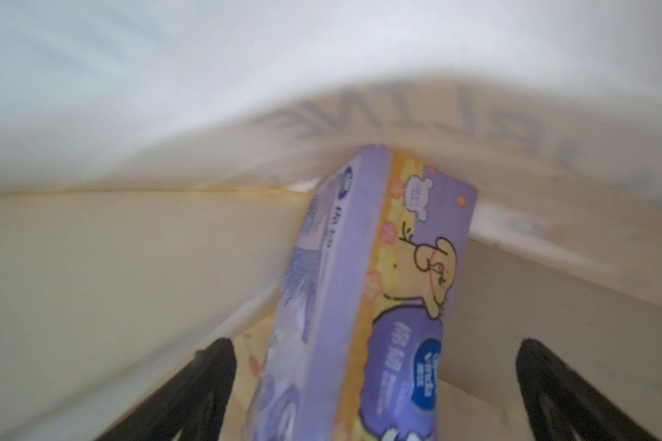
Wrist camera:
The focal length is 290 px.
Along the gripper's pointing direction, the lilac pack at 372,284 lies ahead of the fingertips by 0.012 metres.
